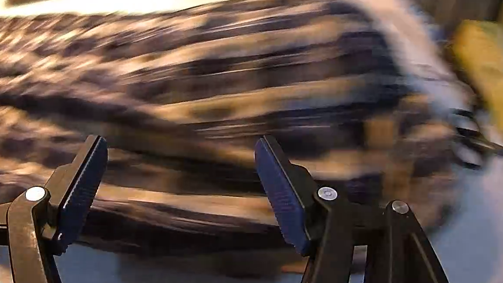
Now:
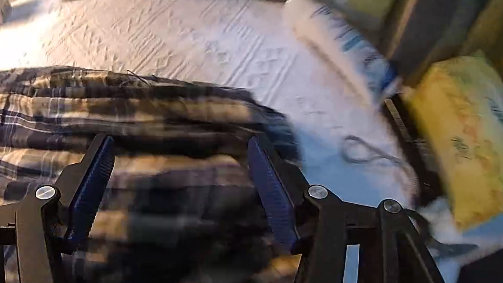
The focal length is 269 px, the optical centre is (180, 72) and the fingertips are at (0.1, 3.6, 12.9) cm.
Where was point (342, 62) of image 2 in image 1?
[410, 21]
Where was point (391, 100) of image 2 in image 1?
[444, 44]
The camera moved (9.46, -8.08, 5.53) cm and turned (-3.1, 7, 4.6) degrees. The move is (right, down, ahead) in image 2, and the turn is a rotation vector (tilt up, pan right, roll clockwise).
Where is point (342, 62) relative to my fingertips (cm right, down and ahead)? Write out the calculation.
Match in image 1: (410, 21)
Lens distortion: too large to triangulate
Depth by eye: about 18.5 cm
Right of the camera: about 12.9 cm
Down from the camera: about -0.8 cm
From the fingertips = (right, down, depth) - fingertips = (12.9, -0.8, 18.5) - (0.1, 3.6, 12.9) = (12.8, -4.4, 5.6) cm
Between the fingers? no
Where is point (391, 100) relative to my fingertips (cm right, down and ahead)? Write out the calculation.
Match in image 1: (444, 44)
Lens distortion: too large to triangulate
Depth by eye: about 15.4 cm
Right of the camera: about 15.7 cm
Down from the camera: about 2.1 cm
From the fingertips = (right, down, depth) - fingertips = (15.7, 2.1, 15.4) - (0.1, 3.6, 12.9) = (15.6, -1.5, 2.5) cm
Between the fingers? no
